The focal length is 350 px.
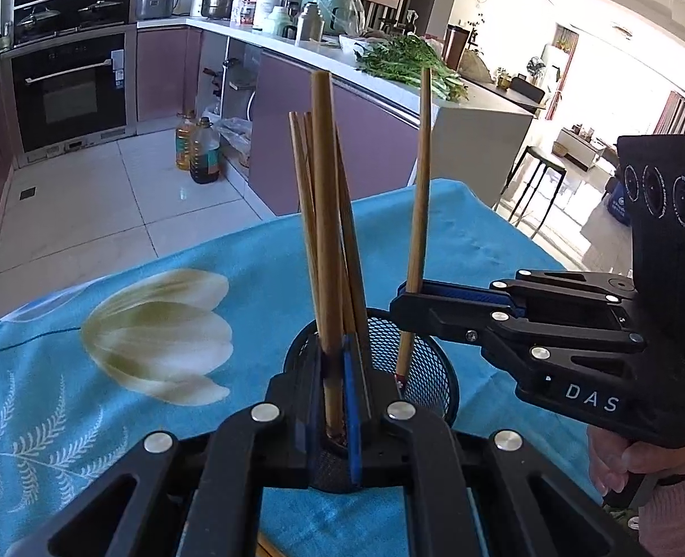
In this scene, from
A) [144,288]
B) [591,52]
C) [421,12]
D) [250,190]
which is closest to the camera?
[144,288]

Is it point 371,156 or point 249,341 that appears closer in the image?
point 249,341

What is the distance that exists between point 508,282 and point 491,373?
16.4cm

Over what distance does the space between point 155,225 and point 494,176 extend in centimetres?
138.0

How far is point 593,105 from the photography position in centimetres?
394.4

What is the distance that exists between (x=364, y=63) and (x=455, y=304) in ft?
2.782

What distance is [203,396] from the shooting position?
0.738ft

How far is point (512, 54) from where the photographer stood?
13.727 feet

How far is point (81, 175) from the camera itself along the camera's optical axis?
4.861 ft

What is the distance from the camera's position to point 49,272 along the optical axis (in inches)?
40.62

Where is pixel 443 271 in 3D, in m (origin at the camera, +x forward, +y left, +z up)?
(0.380, -0.114, 0.007)

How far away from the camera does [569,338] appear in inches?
4.24

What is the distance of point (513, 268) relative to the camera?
0.414 meters

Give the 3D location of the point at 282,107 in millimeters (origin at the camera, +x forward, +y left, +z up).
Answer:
(1100, 208, 596)

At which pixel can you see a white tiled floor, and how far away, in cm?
[89,207], 133.4 cm

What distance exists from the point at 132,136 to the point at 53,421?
2.312 metres

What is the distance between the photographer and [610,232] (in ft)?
9.502

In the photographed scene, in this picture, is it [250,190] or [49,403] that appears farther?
[250,190]
